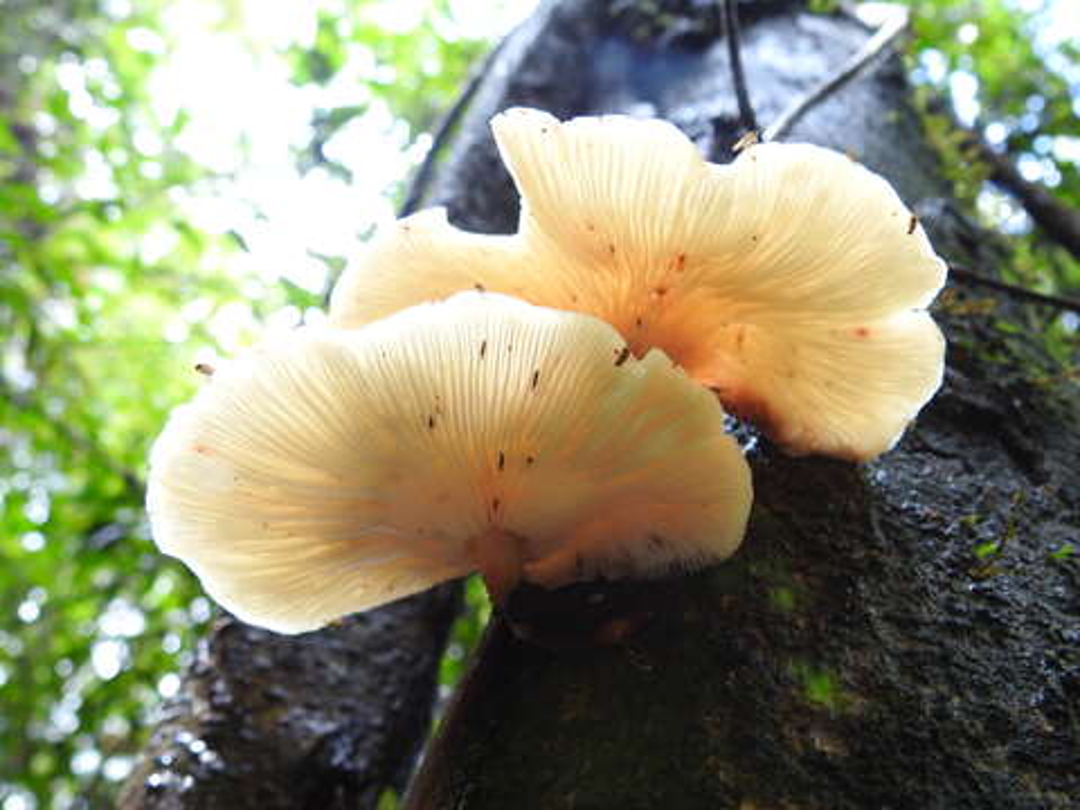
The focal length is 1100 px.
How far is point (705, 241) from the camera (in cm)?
14.0
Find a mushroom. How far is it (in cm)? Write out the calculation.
Location: (700, 271)
Opposite edges: (394, 226), (939, 334)
Span in pixels = sqrt((939 - 394)**2 + (334 - 226)**2) = 556 px
Real span ~ 7.4 cm
Distance from the camera = focal length * real span / span in pixels = 1100 * 7.4 / 556 = 14.6 cm
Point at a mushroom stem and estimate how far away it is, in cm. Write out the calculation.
Location: (498, 561)
Opposite edges: (496, 527), (502, 604)
Span in pixels = sqrt((502 - 496)**2 + (604 - 527)**2) = 77 px
Real span ~ 1.0 cm
Distance from the camera = focal length * real span / span in pixels = 1100 * 1.0 / 77 = 14.3 cm
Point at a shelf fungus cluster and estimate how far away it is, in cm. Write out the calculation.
Location: (554, 381)
Opposite edges: (156, 536), (925, 239)
Span in pixels = sqrt((925 - 156)**2 + (536 - 239)**2) = 824 px
Real span ~ 10.5 cm
Distance from the camera = focal length * real span / span in pixels = 1100 * 10.5 / 824 = 14.0 cm
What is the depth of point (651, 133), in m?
0.133
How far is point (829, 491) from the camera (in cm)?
15.5
